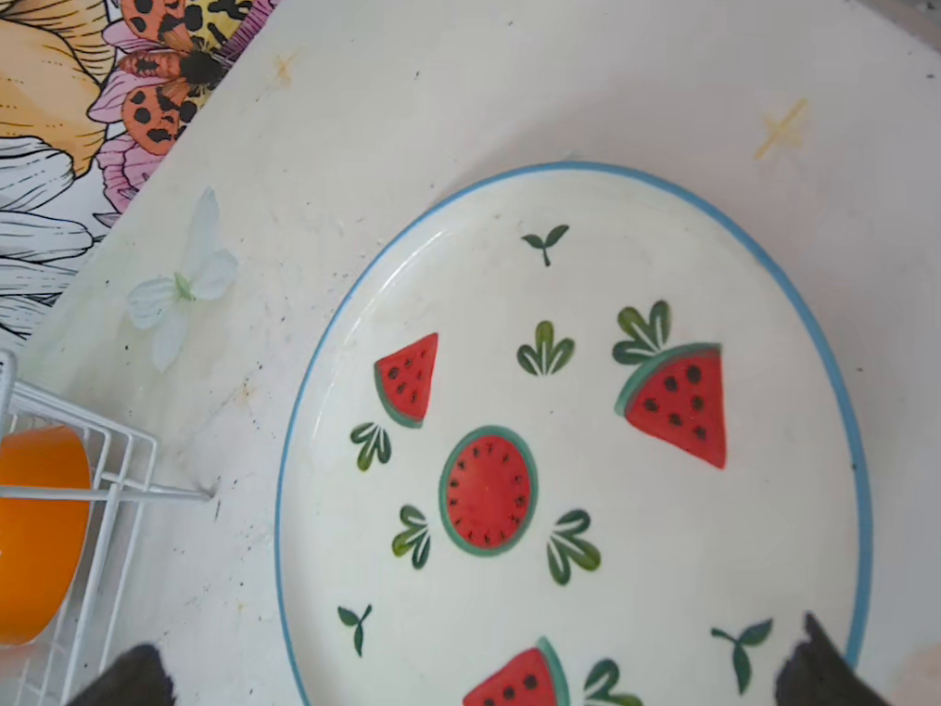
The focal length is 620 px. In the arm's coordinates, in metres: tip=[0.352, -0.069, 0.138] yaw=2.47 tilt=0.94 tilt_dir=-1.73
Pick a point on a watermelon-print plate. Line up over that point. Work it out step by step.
Watermelon-print plate: pixel (573, 469)
Where the gripper would land: (662, 615)
Error right in the picture ≈ -0.025 m
Error up in the picture ≈ 0.039 m
Picture right, in the arm's axes = (cos(yaw), sin(yaw)) = (cos(2.47), sin(2.47)) = (-0.783, 0.622)
Picture up, in the arm's axes = (-sin(yaw), cos(yaw)) = (-0.622, -0.783)
Move = error right · picture right + error up · picture up = -0.025 · (-0.783, 0.622) + 0.039 · (-0.622, -0.783) = (-0.005, -0.046) m
Goal = tip + move = (0.352, -0.069) + (-0.005, -0.046) = (0.347, -0.115) m
Distance to move = √((-0.005)² + (-0.046)²) = 0.046 m
Lined up already (within 0.02 m)? 0.046 ≥ 0.02, so no
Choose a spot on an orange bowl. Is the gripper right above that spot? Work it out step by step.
Orange bowl: pixel (29, 535)
Where the gripper would land: (662, 615)
Error right in the picture ≈ -0.330 m
Error up in the picture ≈ 0.024 m
Picture right, in the arm's axes = (cos(yaw), sin(yaw)) = (cos(2.47), sin(2.47)) = (-0.783, 0.622)
Picture up, in the arm's axes = (-sin(yaw), cos(yaw)) = (-0.622, -0.783)
Move = error right · picture right + error up · picture up = -0.330 · (-0.783, 0.622) + 0.024 · (-0.622, -0.783) = (0.243, -0.224) m
Goal = tip + move = (0.352, -0.069) + (0.243, -0.224) = (0.595, -0.293) m
Distance to move = √(0.243² + (-0.224)²) = 0.330 m
Lined up (within 0.02 m)? 0.330 ≥ 0.02, so no
